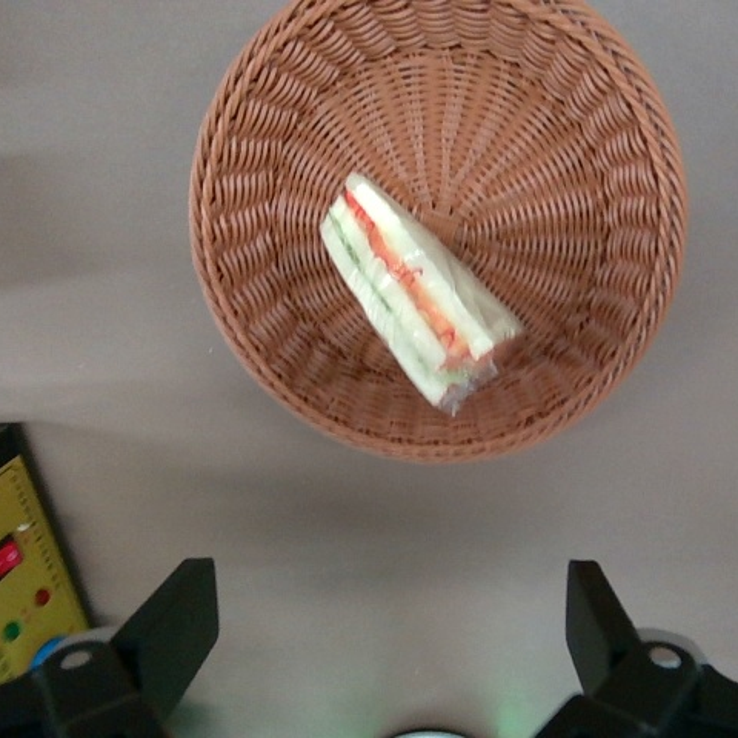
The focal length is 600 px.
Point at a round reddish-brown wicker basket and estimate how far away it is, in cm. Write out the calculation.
Location: (506, 116)
Edges: (192, 230), (683, 230)
Apparent size = 683 − 192 = 491 px
Real size ≈ 28.6 cm
Depth = focal length × real size / apparent size = 600 × 28.6 / 491 = 34.9 cm
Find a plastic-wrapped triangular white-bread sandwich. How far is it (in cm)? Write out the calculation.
Location: (438, 319)
Edges: (372, 323), (446, 249)
Apparent size = √((446 − 372)² + (323 − 249)²) = 105 px
Real size ≈ 5.9 cm
Depth = focal length × real size / apparent size = 600 × 5.9 / 105 = 33.7 cm
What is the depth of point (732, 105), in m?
0.362
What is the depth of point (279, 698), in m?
0.590
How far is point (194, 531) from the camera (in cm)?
51.0
